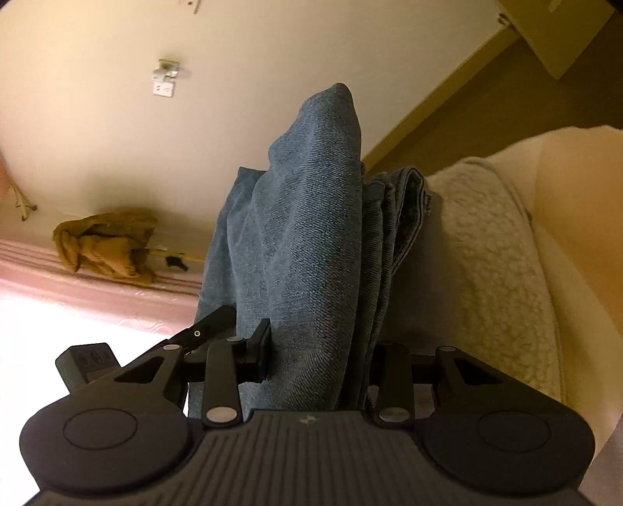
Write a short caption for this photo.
Gripper holding folded fabric indoors
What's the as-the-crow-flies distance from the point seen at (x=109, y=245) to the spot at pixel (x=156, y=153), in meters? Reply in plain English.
It comes to 0.60 m.
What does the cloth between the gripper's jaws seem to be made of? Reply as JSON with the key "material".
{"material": "denim"}
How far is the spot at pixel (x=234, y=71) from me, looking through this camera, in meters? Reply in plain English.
0.90 m from the camera.
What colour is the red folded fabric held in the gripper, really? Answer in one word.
Blue
